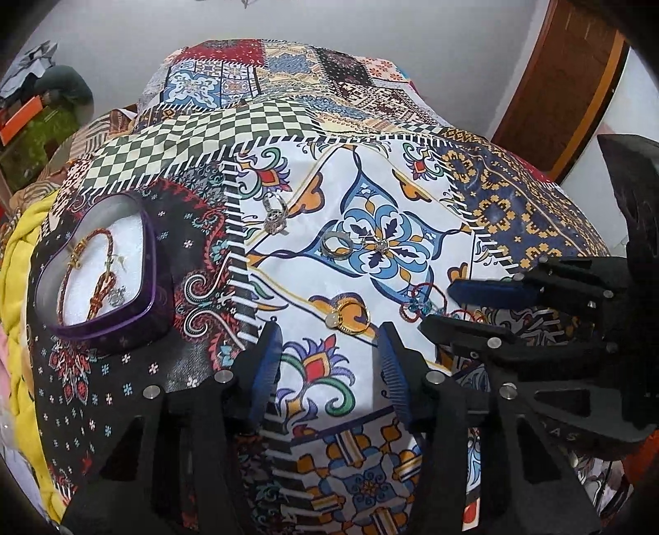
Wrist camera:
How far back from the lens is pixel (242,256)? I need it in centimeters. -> 14.6 centimeters or so.
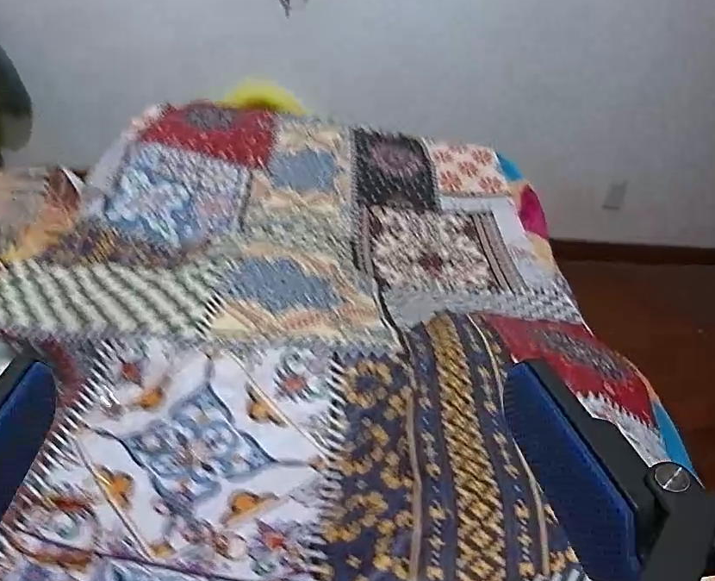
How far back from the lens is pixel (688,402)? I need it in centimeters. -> 132.3 centimeters or so.
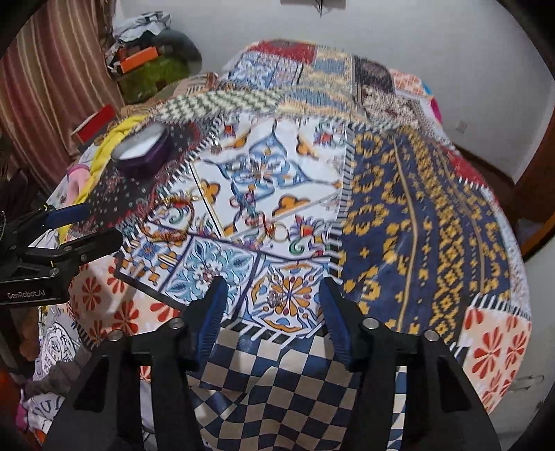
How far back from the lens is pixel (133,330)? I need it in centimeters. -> 13.3 centimeters or so.
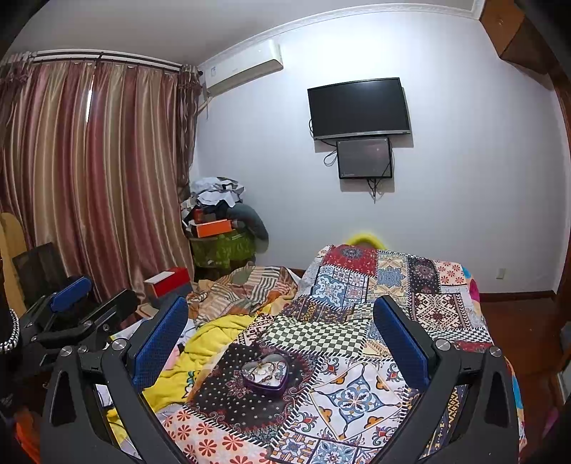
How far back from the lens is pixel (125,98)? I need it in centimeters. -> 134.9 centimeters or so.
